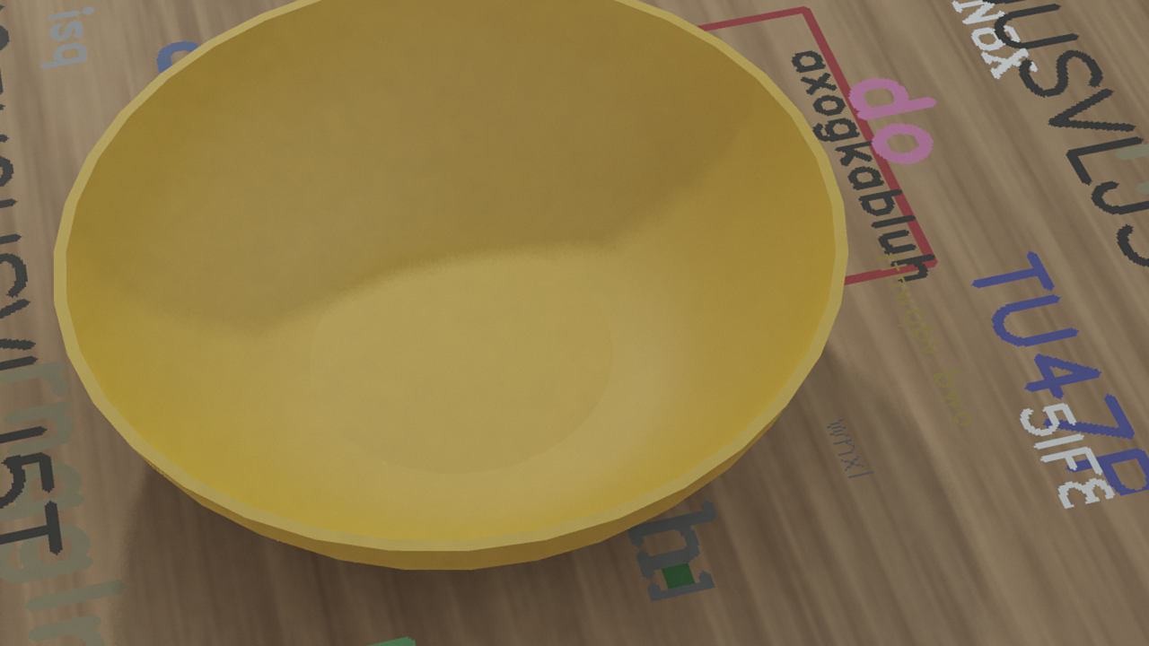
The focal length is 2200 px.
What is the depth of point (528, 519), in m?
0.531
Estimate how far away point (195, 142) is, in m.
0.584
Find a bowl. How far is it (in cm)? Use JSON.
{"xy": [451, 273], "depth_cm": 59.3}
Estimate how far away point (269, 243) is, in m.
0.591
